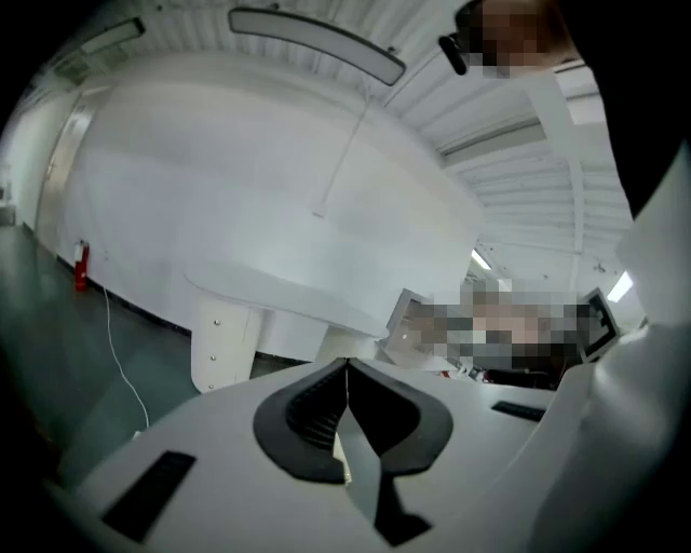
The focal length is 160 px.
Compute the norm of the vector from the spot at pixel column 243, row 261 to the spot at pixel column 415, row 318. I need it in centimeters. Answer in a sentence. The straight-line distance between the spot at pixel column 243, row 261 and the spot at pixel column 415, row 318 is 156.1 cm.
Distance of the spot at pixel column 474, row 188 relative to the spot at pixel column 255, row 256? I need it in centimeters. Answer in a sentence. The direct distance between the spot at pixel column 255, row 256 and the spot at pixel column 474, row 188 works out to 233.7 cm.
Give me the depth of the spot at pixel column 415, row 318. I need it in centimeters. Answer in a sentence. From the viewpoint of this photo, the spot at pixel column 415, row 318 is 151.7 cm away.
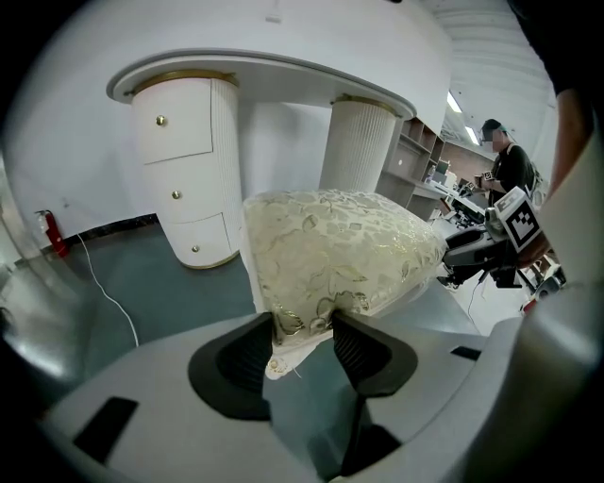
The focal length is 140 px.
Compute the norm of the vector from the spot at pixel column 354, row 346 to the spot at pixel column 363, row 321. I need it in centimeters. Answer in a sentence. The straight-line distance between the spot at pixel column 354, row 346 and the spot at pixel column 363, row 321 is 1.6 cm.
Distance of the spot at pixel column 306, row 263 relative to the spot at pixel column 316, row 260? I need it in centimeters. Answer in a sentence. The direct distance between the spot at pixel column 316, row 260 and the spot at pixel column 306, row 263 works out to 0.8 cm.
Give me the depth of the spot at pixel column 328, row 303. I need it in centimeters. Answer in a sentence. From the viewpoint of this photo, the spot at pixel column 328, row 303 is 9.3 cm away.
